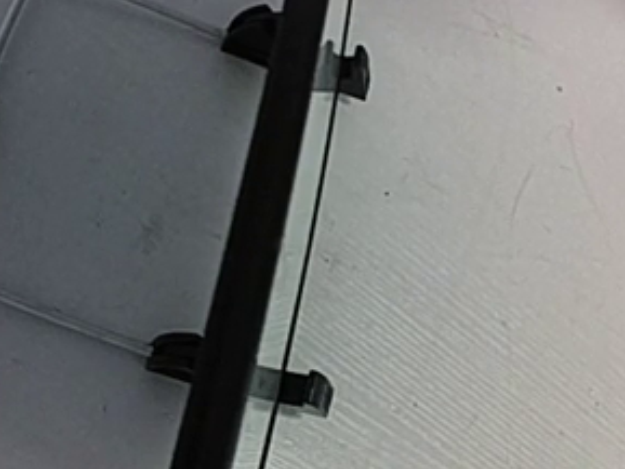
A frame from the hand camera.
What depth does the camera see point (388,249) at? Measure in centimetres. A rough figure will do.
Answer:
35
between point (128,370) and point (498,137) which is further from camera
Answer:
point (498,137)
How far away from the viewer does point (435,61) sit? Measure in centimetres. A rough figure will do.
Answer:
41
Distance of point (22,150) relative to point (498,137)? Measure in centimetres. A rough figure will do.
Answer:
26
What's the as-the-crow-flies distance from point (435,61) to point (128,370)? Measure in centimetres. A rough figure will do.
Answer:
24
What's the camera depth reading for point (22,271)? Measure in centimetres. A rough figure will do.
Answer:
27
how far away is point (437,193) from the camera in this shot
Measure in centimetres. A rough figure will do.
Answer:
38
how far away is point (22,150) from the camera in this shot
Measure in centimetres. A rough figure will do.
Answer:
28
